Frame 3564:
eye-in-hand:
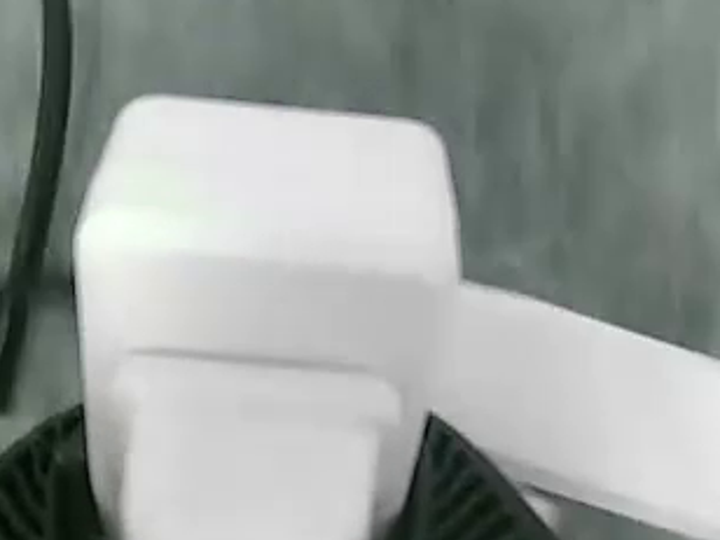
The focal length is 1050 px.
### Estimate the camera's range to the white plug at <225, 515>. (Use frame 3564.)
Roughly 9.9 centimetres.

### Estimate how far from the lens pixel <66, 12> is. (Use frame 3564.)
That's 14.6 centimetres.

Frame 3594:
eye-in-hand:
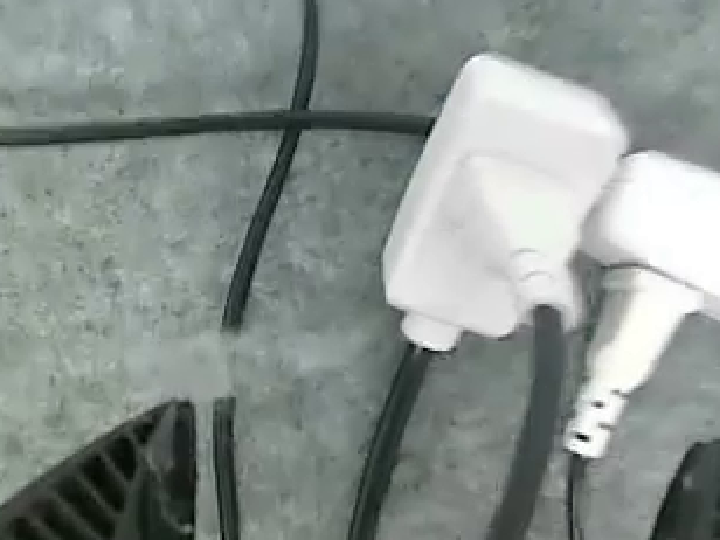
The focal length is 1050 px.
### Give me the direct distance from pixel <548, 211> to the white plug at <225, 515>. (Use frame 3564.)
Straight line: 7.8 centimetres.

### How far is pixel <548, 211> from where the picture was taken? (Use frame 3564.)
Maybe 15.8 centimetres.

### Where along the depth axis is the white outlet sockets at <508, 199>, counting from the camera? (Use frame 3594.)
The white outlet sockets at <508, 199> sits about 17.4 centimetres away.

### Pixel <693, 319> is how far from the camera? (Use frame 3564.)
Somewhere near 16.1 centimetres.

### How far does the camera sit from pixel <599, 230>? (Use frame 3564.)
Pixel <599, 230> sits about 15.9 centimetres away.

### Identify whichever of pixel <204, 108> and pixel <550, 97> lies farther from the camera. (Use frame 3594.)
Pixel <204, 108> is the farther one.

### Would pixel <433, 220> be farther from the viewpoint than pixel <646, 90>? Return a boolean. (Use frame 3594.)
False

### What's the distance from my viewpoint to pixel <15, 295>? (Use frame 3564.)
About 14.0 centimetres.

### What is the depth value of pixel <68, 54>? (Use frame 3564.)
14.6 centimetres or so.

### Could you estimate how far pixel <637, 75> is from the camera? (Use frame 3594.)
Roughly 22.8 centimetres from the viewpoint.

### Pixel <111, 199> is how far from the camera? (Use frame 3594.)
Maybe 20.7 centimetres.

